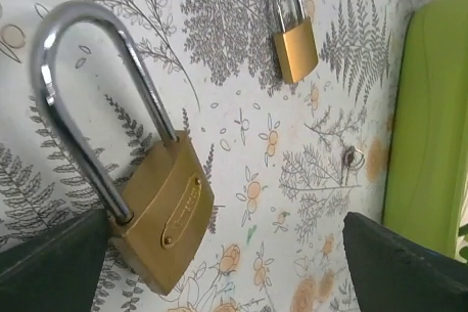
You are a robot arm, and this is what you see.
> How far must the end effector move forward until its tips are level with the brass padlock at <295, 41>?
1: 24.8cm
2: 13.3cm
2
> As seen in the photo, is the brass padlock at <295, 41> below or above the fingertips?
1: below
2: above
2
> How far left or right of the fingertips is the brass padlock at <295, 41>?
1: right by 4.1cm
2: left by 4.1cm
1
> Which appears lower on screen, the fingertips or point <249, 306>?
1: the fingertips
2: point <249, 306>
2
